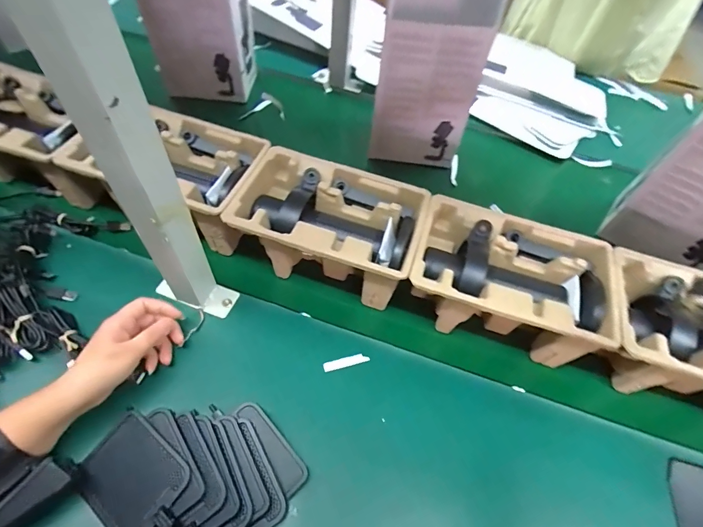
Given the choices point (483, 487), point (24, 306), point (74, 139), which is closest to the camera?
point (483, 487)

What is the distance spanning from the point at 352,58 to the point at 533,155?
0.404m

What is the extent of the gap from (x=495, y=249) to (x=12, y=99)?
2.417 feet

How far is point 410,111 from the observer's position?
0.579 meters

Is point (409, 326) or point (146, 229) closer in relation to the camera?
point (146, 229)

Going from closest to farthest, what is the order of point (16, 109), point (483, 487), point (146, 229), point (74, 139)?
point (146, 229) < point (483, 487) < point (74, 139) < point (16, 109)

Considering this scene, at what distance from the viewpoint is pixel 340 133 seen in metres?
0.789

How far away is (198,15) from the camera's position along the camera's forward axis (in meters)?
0.609

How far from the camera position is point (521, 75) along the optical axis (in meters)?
0.769

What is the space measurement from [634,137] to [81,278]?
1000 millimetres

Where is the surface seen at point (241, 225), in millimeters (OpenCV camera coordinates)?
(-127, -44, 432)

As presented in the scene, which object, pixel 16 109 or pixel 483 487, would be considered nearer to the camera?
pixel 483 487

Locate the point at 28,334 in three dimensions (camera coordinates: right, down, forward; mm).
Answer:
(-365, 80, 424)

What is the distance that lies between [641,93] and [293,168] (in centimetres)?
87.5

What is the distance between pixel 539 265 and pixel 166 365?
0.461m

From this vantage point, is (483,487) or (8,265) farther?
(8,265)

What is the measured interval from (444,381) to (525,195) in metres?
0.508

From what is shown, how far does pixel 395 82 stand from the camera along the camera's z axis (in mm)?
537

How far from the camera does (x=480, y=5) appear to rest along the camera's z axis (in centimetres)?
53.4

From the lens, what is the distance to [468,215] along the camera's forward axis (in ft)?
1.540

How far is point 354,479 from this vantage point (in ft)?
1.332

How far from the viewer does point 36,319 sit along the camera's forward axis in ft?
1.407

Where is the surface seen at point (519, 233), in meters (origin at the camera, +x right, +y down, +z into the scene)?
(0.210, -0.037, 0.471)
